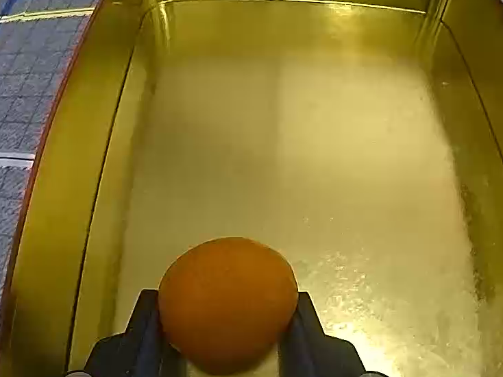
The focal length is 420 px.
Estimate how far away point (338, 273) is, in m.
0.140
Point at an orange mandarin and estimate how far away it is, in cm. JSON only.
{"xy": [227, 303], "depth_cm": 9.7}
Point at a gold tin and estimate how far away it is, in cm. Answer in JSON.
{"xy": [57, 168], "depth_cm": 12.0}
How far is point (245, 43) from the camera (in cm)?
19.8
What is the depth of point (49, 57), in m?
0.208
